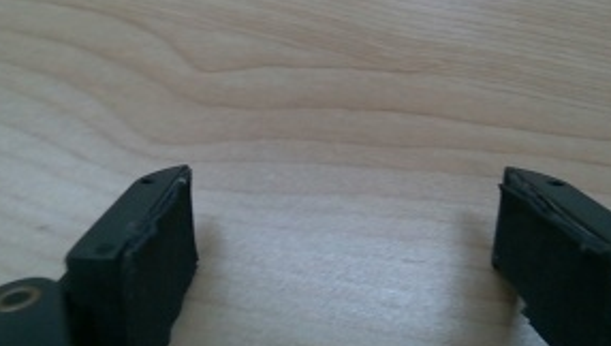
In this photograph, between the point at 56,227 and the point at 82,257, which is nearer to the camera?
the point at 82,257

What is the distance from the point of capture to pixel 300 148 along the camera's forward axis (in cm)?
12.0

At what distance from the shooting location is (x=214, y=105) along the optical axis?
12.5 cm

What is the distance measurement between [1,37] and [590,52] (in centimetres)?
17.3

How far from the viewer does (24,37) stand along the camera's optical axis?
0.136m

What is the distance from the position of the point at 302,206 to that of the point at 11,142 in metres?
0.078

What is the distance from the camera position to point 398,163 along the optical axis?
0.118m

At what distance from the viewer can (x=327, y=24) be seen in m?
0.138

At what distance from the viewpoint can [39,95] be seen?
0.416 feet

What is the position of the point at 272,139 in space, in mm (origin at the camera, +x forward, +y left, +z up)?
(121, 9, 9)

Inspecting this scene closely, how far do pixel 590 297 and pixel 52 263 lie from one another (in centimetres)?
10.7

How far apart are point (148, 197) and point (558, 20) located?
130 mm

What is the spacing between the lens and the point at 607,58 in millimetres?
133

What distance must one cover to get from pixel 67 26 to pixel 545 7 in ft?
0.476

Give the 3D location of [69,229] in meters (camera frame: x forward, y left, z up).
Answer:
(0.110, 0.056, -0.013)

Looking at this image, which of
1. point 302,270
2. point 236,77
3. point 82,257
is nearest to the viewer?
point 82,257

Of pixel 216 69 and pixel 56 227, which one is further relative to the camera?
pixel 216 69

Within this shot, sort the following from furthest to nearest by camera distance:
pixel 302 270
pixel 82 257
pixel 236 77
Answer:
pixel 236 77
pixel 302 270
pixel 82 257

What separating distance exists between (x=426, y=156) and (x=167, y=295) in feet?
0.238

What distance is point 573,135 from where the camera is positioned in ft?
0.400

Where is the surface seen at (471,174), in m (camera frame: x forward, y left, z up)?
(0.117, -0.042, 0.000)

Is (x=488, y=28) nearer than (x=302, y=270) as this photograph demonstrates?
No

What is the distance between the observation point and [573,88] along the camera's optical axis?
0.421ft
